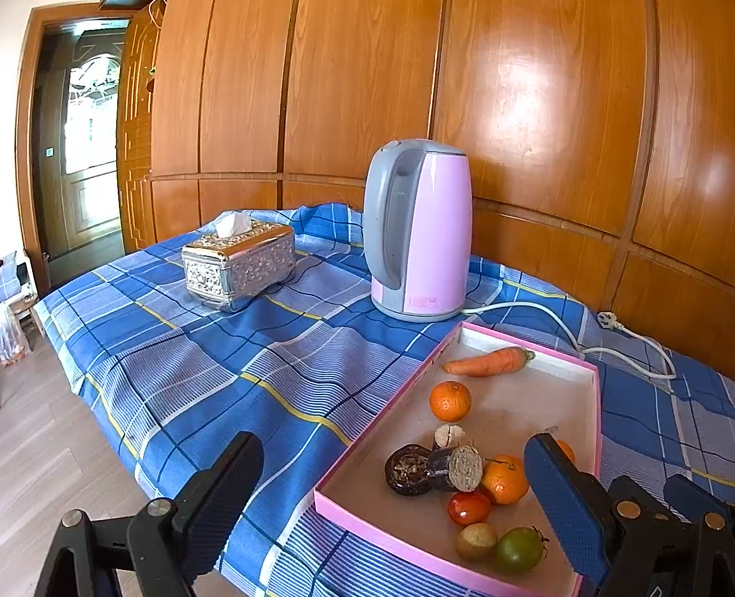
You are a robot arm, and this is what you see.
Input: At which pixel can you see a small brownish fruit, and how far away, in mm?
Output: [476, 542], 172 mm
